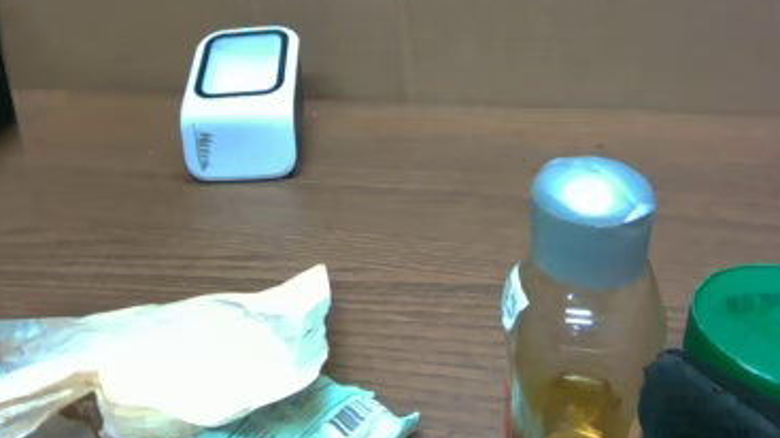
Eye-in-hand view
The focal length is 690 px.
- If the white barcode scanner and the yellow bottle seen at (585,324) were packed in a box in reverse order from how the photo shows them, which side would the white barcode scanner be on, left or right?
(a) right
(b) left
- a
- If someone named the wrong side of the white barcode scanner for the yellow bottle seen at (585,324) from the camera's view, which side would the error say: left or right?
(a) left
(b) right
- a
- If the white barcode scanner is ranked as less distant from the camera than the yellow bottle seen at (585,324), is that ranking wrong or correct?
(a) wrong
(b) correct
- a
